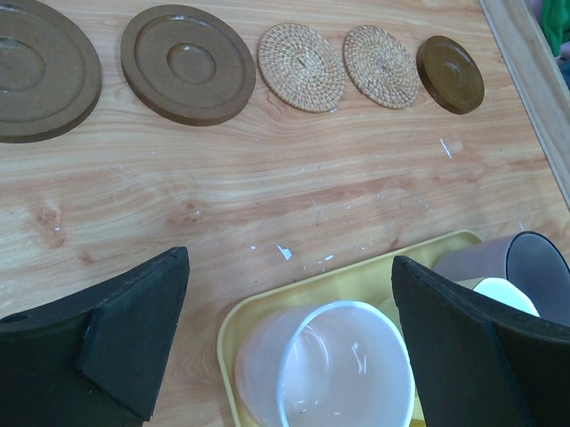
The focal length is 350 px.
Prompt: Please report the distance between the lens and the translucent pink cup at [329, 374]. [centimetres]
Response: 25.8 centimetres

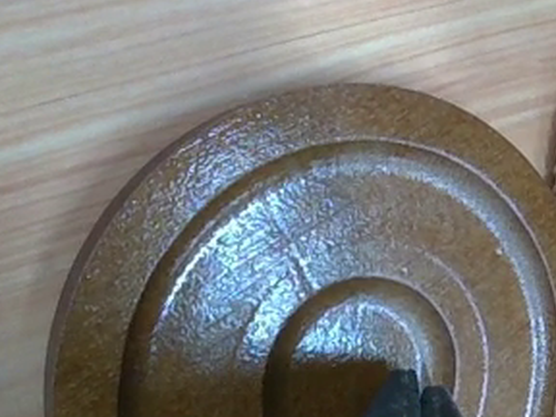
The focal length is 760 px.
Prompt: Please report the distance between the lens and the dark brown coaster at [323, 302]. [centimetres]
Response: 13.6 centimetres

